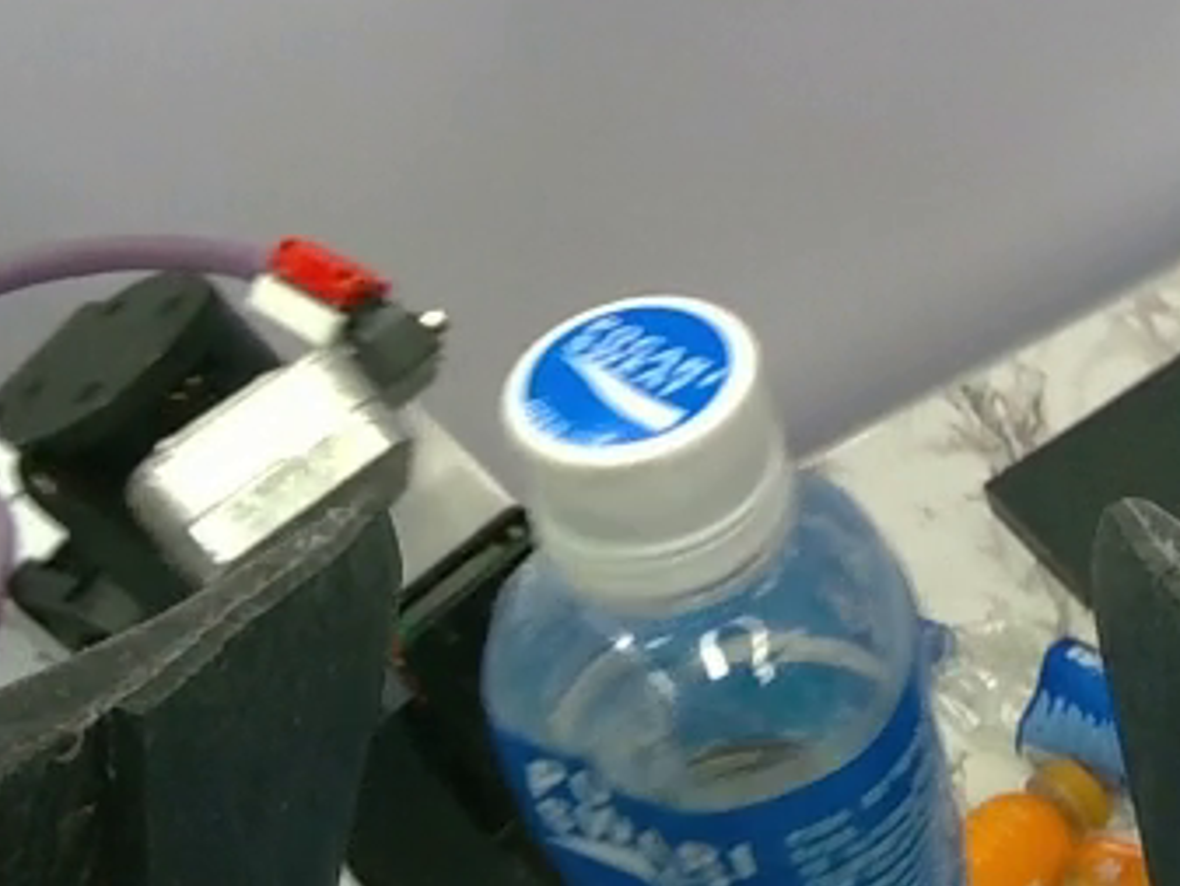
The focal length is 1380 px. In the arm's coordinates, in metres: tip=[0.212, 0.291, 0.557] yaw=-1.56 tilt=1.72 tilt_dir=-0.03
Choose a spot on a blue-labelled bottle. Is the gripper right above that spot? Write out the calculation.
Blue-labelled bottle: at (702, 674)
Where the gripper would land: (755, 558)
Gap right in the picture: about -0.011 m
Gap up in the picture: about -0.004 m
Picture right, in the arm's axes = (cos(yaw), sin(yaw)) = (cos(-1.56), sin(-1.56)) = (0.011, -1.000)
Picture up, in the arm's axes = (-sin(yaw), cos(yaw)) = (1.000, 0.011)
Move = gap right * picture right + gap up * picture up = -0.011 * (0.011, -1.000) + (-0.004) * (1.000, 0.011) = (-0.004, 0.011) m
Goal = tip + move = (0.212, 0.291) + (-0.004, 0.011) = (0.208, 0.302) m
Distance to move = sqrt((-0.004)^2 + 0.011^2) = 0.012 m
Lined up (within 0.02 m)? 0.012 < 0.02, so yes
